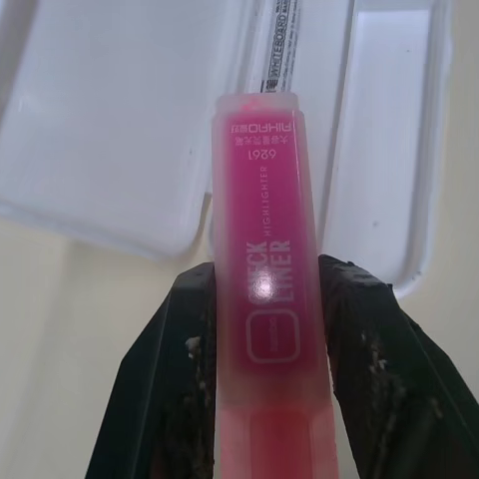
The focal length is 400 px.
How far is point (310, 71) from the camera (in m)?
0.179
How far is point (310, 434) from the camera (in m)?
0.086
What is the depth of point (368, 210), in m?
0.160
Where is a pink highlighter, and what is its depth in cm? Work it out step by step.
Location: (272, 371)
Edges: (218, 289), (318, 284)
Apparent span = √((318 − 218)² + (289 − 284)²) = 100 px
Real span ≈ 2.3 cm
Depth = focal length × real span ÷ apparent span = 400 × 2.3 ÷ 100 = 9.2 cm
